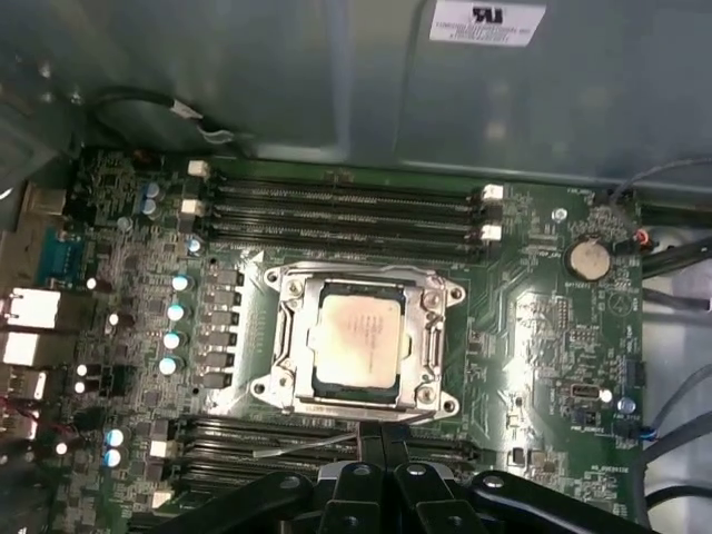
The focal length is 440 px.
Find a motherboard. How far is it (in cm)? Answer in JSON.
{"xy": [285, 303], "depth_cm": 22.5}
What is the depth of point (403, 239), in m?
0.232
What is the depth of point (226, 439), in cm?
21.6
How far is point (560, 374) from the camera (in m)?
0.223
